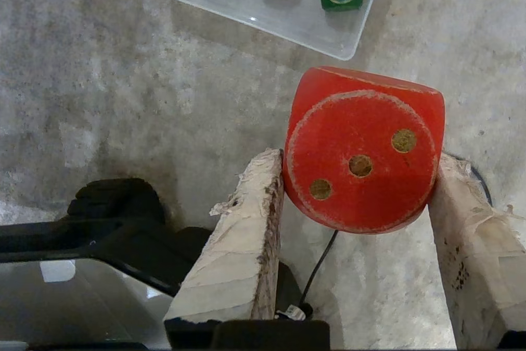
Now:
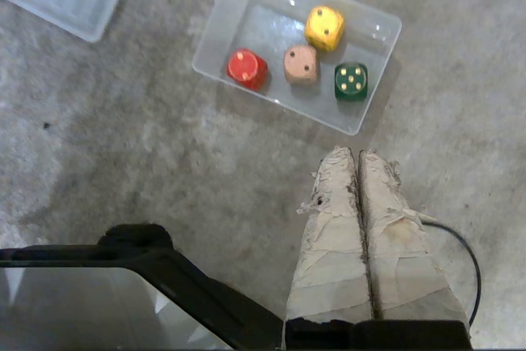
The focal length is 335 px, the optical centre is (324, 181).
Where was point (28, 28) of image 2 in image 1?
out of view
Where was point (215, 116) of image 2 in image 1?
[175, 42]
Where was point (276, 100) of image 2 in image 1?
[248, 15]
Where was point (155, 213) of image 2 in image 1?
[130, 163]
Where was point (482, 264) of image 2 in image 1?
[494, 194]
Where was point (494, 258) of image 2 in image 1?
[508, 187]
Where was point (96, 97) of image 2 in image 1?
[20, 25]
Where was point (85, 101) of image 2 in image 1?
[7, 32]
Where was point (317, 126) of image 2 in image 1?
[303, 47]
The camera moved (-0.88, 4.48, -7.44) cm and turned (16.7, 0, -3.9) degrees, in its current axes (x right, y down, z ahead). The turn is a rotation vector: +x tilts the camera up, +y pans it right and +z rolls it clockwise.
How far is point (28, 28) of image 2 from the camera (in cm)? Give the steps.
In image 1: out of view, so can't triangulate
Estimated depth ~ 57.5 cm
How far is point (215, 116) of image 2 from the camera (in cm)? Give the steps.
In image 1: (175, 42)
Lens distortion: small
With the camera's turn undone = (175, 42) rotated by (-16.7, 0, 3.9) degrees = (192, 138)
Parallax in x = 192 - 215 = -23 px
Pixels from centre = 192 - 324 = -132 px
Depth = (focal length * move right - pixels from centre * move ahead) / parallax = (335 * (-0.88) - (-132) * (-7.44)) / (-23) = (-294.8 - 982.08) / (-23) = -1276.88 / (-23) = 55.5 cm
